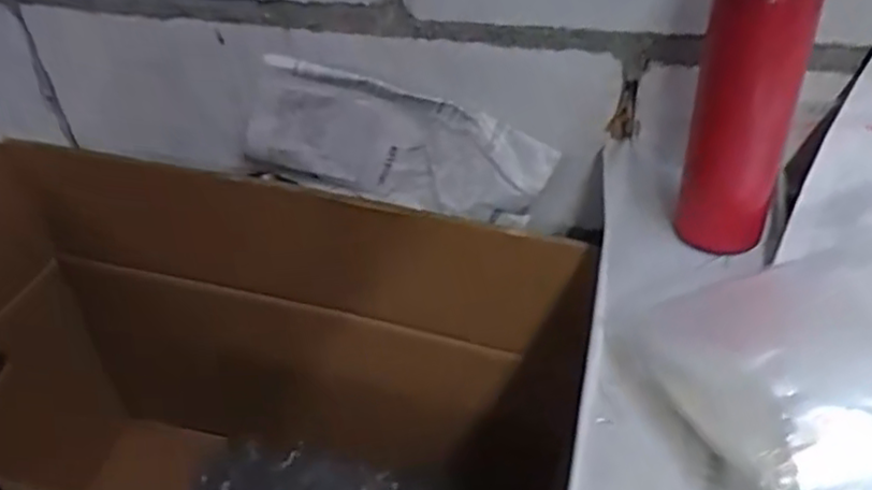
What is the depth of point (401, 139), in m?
0.638
